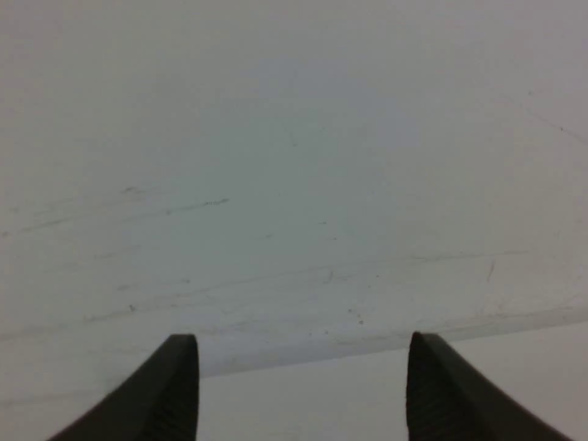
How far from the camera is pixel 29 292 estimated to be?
0.644 metres

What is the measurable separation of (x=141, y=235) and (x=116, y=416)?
1.743 feet

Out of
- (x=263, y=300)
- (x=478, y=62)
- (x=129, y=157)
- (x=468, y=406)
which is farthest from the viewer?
(x=263, y=300)

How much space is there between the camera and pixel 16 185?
57.0cm

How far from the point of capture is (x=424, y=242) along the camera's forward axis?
1.885 ft

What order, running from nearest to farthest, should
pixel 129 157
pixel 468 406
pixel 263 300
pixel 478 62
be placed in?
pixel 468 406 → pixel 478 62 → pixel 129 157 → pixel 263 300

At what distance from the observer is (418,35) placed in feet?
1.546

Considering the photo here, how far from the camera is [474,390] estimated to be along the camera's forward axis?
3.56 inches

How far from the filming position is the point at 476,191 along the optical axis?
541 mm

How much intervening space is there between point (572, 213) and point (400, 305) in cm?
19.6

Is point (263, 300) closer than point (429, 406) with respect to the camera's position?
No

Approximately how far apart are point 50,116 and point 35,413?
1.231 feet

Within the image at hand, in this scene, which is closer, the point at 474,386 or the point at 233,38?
the point at 474,386

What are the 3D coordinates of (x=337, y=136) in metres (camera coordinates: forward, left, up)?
(0.523, -0.041, 0.079)

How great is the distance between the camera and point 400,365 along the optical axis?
2.005 feet

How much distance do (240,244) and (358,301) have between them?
0.484 ft

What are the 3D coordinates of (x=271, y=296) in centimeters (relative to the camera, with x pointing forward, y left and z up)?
(62.6, 2.5, -8.6)

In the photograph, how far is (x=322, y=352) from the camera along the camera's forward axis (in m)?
0.654

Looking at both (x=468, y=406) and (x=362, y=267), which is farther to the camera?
(x=362, y=267)

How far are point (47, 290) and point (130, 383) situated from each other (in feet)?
1.997

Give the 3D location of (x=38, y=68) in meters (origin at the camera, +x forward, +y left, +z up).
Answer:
(0.504, 0.233, 0.138)

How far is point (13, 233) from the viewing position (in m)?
0.602

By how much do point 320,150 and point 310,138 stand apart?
16 millimetres
